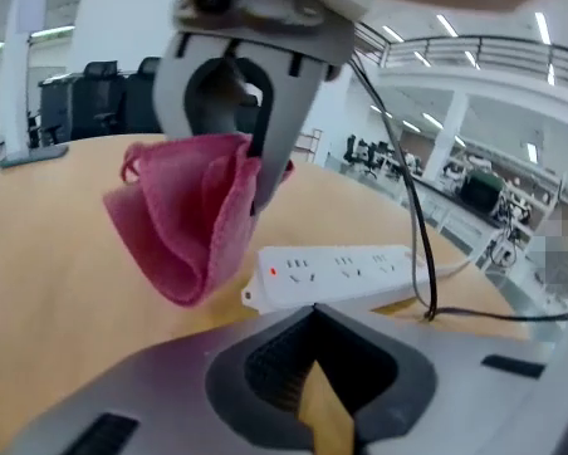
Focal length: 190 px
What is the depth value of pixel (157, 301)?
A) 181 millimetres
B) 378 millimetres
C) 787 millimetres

A

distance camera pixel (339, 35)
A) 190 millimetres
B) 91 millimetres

B

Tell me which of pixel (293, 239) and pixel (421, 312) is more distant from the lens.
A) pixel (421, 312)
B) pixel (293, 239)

B

